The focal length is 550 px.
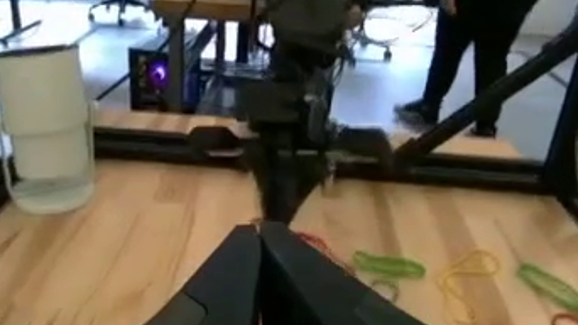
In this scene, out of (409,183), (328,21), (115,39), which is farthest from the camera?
(115,39)

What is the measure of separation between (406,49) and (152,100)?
2997 millimetres

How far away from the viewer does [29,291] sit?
1.713ft

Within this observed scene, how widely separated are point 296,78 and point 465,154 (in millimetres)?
508

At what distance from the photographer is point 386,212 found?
2.406ft

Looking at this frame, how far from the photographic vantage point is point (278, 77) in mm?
482

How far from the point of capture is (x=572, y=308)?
23.42 inches

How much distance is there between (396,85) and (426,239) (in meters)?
3.523

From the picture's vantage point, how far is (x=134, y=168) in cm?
78.2

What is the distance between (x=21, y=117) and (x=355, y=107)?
314.8cm

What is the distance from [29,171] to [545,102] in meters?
3.839

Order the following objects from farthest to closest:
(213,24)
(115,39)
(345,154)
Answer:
(115,39) → (213,24) → (345,154)

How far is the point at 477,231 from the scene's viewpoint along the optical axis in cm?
71.5

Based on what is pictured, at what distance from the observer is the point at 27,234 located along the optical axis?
1.990ft

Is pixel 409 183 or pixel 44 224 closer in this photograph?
pixel 44 224

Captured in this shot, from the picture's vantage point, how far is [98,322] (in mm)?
497

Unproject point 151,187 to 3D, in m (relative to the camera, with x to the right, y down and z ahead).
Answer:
(-0.190, 0.034, 0.735)

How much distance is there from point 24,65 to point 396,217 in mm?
488

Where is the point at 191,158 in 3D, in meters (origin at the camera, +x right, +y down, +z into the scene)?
(-0.147, -0.006, 0.808)

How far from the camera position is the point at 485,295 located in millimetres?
600

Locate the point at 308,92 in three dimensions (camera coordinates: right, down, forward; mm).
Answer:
(15, -59, 467)

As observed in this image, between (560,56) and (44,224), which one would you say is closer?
(44,224)

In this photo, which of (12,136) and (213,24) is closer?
(12,136)
